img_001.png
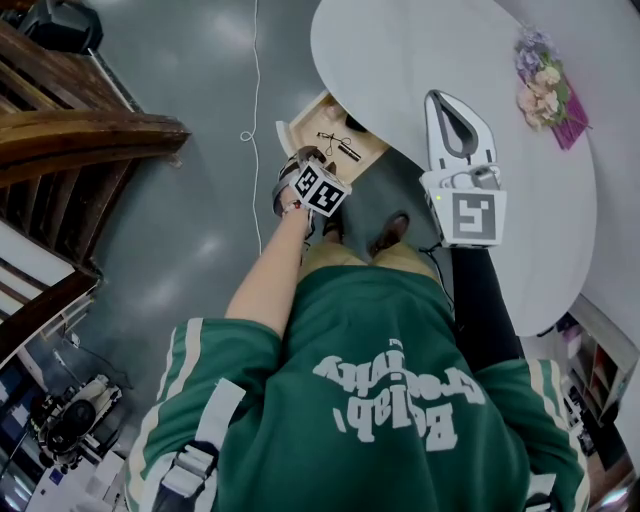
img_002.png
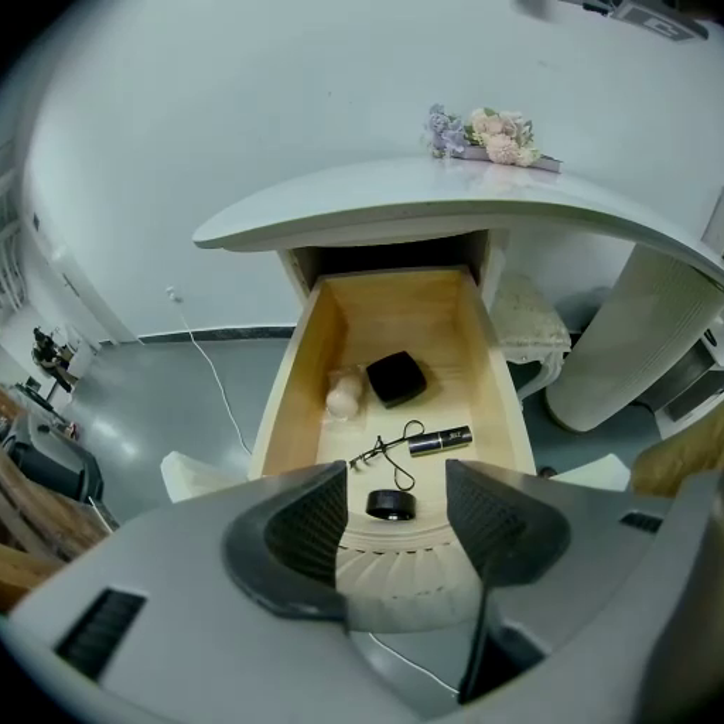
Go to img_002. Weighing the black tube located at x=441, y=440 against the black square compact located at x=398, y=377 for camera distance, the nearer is the black tube.
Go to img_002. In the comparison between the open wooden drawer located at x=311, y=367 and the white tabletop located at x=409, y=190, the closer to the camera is the white tabletop.
